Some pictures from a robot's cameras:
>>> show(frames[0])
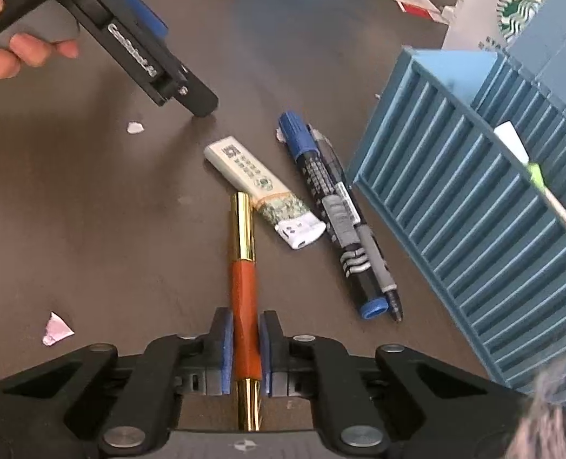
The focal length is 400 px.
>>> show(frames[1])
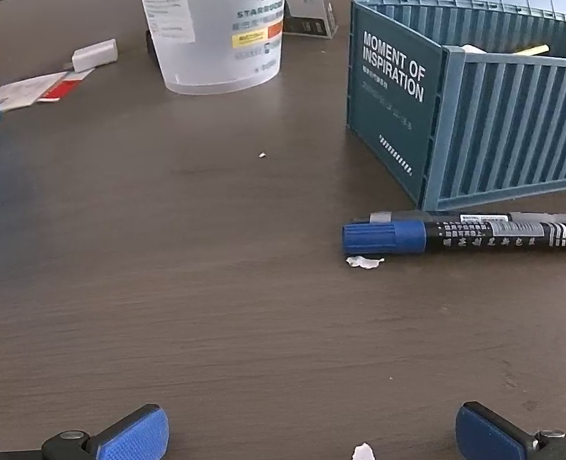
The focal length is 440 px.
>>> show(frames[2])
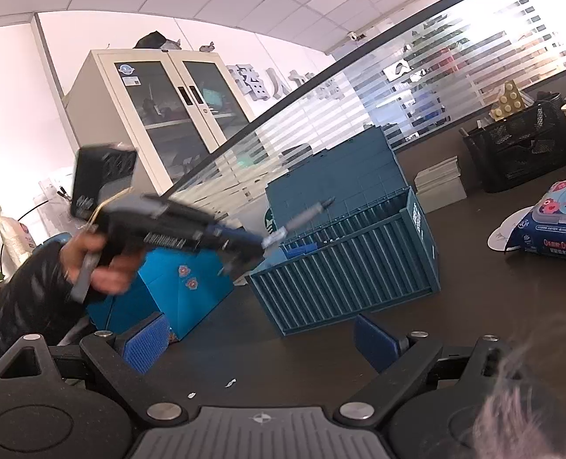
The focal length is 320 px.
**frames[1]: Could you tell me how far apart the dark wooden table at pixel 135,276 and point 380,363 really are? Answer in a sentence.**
From the dark wooden table at pixel 135,276 to point 380,363 it is 4.9 in.

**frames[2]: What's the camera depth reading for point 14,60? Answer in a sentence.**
The distance from the camera to point 14,60 is 45.0 in.

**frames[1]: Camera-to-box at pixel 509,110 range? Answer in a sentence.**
The camera sees the box at pixel 509,110 at a depth of 7.8 in.

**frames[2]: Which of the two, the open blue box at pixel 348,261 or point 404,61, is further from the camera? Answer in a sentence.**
Of the two, the open blue box at pixel 348,261 and point 404,61, the farther is point 404,61.

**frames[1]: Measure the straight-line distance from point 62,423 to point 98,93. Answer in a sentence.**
Point 62,423 and point 98,93 are 13.9 in apart.

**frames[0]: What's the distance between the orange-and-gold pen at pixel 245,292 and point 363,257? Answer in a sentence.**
The estimated distance from point 363,257 to the orange-and-gold pen at pixel 245,292 is 2.6 in.

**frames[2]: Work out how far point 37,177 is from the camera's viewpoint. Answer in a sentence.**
Point 37,177 sits 45.7 in from the camera.

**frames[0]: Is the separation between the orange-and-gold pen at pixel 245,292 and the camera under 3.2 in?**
No

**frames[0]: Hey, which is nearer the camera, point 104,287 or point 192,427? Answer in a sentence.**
In the comparison between point 104,287 and point 192,427, the closer to the camera is point 192,427.

